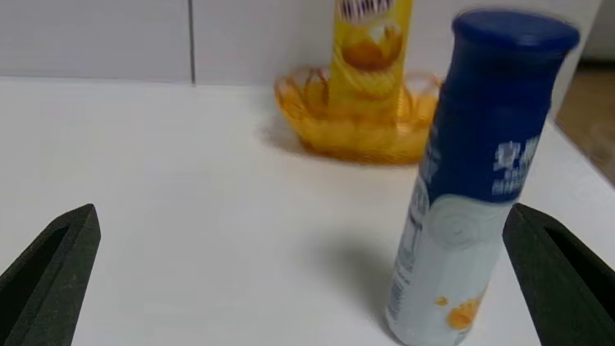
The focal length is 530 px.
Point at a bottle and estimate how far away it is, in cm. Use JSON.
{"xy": [468, 184], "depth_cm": 24.0}
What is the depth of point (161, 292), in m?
0.346
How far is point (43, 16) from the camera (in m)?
0.591
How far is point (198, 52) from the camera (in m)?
0.610
